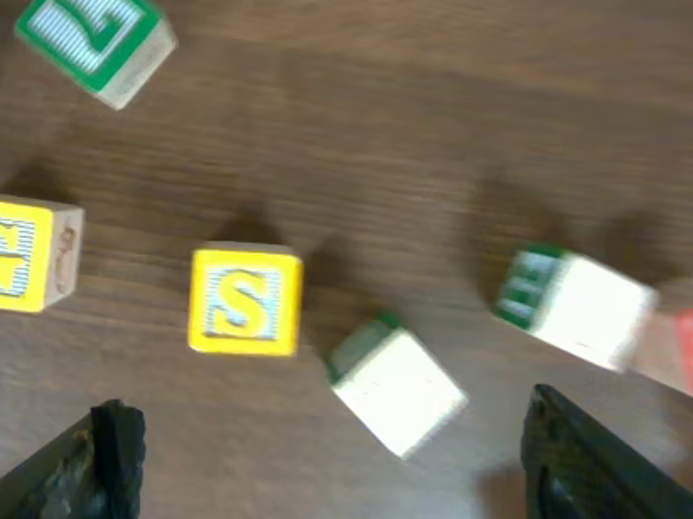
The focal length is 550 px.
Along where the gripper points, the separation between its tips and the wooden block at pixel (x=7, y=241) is 3 in.
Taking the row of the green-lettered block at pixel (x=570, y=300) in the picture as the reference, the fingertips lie below it.
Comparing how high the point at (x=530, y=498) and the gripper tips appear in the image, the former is lower.
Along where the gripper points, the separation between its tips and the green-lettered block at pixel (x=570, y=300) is 4 in.
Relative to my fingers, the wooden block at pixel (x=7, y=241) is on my left.
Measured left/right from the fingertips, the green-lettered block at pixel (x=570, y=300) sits 4 in right.
